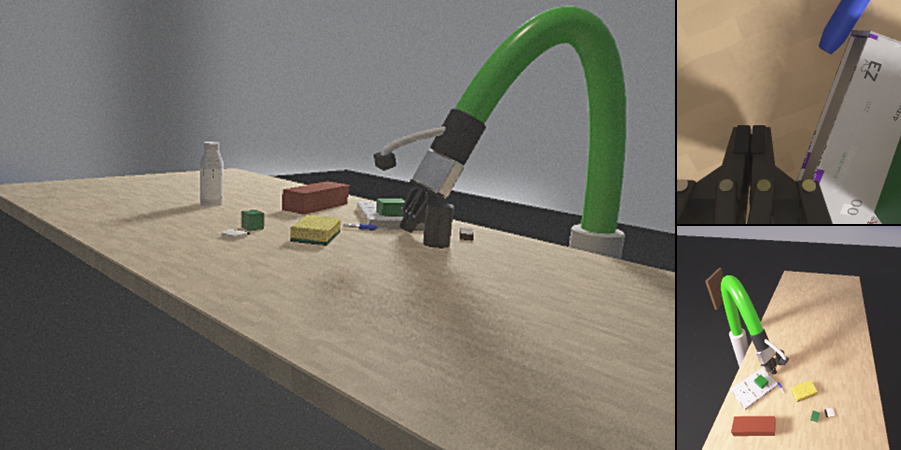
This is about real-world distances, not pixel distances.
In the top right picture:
the point at column 808, row 78 to the point at column 805, row 2 straight line: 3.2 centimeters
lens-to-point at column 762, row 37 distance: 11.4 centimeters
measured depth of the point at column 795, row 14: 11.4 centimeters
the point at column 808, row 78 distance from viewpoint: 12.3 centimeters
the point at column 805, row 2 observed depth: 11.3 centimeters
Euclidean the point at column 817, row 30–the point at column 795, row 14: 1.2 centimeters
the point at column 729, row 78 range from camera: 11.7 centimeters
